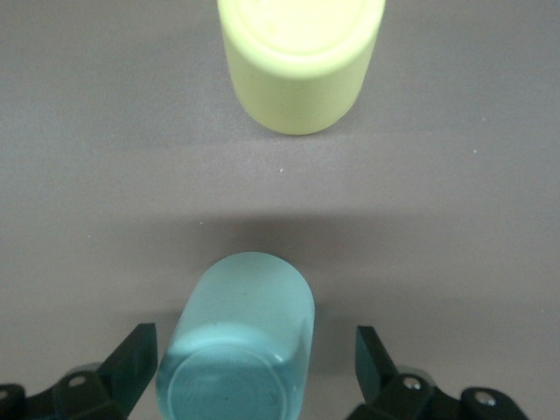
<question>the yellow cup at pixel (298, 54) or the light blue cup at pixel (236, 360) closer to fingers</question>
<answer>The light blue cup</answer>
